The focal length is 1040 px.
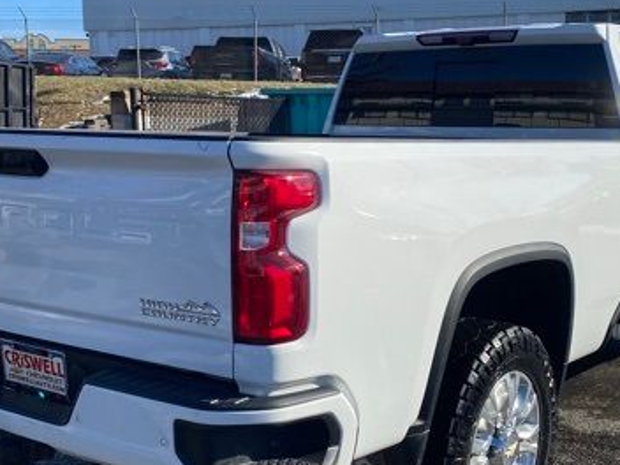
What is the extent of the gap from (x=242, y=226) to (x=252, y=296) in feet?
0.64

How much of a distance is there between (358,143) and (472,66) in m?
2.46

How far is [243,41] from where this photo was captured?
3410cm

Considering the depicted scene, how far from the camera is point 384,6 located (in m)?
53.6

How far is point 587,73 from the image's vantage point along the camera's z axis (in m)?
4.99

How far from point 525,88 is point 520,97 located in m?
0.05

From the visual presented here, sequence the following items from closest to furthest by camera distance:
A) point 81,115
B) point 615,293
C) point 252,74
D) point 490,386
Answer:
point 490,386
point 615,293
point 81,115
point 252,74

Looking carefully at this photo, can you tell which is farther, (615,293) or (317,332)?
(615,293)

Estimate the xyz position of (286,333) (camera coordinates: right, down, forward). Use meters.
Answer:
(-0.06, 0.28, 2.87)

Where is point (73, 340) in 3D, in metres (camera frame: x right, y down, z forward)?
(-0.75, 0.34, 3.33)

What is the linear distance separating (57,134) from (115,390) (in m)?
0.86

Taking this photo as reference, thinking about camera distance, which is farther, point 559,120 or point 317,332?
point 559,120

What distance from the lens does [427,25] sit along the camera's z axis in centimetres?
5099

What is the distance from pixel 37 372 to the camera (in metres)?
3.47

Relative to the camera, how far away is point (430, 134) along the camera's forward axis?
5.42 m

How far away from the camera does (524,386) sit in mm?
3843

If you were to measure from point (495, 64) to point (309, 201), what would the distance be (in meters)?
2.70

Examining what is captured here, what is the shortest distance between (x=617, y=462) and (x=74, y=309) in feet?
9.41

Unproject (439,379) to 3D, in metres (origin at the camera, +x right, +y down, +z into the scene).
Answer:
(0.42, 0.48, 3.36)

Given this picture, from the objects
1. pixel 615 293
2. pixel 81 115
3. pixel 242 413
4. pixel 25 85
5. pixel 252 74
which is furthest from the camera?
pixel 252 74

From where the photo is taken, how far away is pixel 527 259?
373 cm

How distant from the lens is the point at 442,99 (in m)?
5.44

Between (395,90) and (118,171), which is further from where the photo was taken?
(395,90)
